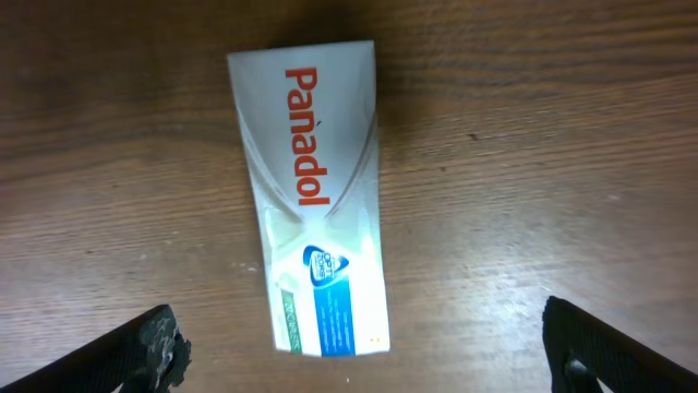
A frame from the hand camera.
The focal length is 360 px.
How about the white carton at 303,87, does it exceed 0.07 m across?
no
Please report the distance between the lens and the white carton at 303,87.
11.9 cm
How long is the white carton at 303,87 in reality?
12.0 cm
